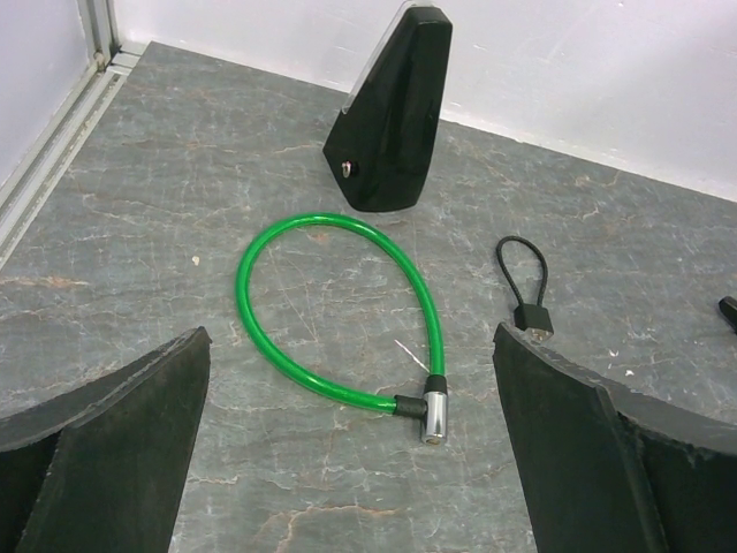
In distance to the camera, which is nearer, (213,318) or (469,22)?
(213,318)

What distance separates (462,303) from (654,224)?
1.162 ft

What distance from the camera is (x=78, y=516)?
0.253 ft

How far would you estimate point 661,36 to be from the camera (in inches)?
24.17

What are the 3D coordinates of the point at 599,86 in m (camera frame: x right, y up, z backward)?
(0.308, 0.253, -0.669)

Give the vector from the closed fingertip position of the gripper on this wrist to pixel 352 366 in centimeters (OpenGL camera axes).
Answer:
(-0.9, -6.1, -29.1)

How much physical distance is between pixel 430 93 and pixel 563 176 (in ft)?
1.030

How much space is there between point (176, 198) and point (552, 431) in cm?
46.8

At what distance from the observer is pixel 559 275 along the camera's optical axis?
0.576 m

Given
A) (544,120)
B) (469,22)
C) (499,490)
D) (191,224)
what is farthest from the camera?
(544,120)

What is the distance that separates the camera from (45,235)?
43.5 cm

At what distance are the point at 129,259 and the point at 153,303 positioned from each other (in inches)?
2.03

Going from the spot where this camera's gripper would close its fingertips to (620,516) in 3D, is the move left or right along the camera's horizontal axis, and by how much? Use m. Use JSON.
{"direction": "right", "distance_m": 0.045}

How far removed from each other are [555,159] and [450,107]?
167 mm

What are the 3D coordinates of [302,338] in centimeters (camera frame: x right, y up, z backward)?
(-5.9, -5.5, -44.3)

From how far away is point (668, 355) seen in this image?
548mm

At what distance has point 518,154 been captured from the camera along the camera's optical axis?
0.697 metres

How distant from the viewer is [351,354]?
447mm

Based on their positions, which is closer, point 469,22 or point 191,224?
point 191,224

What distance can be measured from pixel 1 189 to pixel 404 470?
484 millimetres

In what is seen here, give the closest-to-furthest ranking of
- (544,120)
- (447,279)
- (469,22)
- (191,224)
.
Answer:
(191,224) → (447,279) → (469,22) → (544,120)

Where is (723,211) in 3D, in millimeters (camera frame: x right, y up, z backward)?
(533, 98, -752)

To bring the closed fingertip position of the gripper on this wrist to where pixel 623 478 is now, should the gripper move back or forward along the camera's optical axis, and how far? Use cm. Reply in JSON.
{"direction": "back", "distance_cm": 7.1}

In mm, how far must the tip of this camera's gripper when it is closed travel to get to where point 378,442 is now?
283

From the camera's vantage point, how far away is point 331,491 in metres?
0.374

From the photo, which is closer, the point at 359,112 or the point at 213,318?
the point at 213,318

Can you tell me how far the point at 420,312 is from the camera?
1.624ft
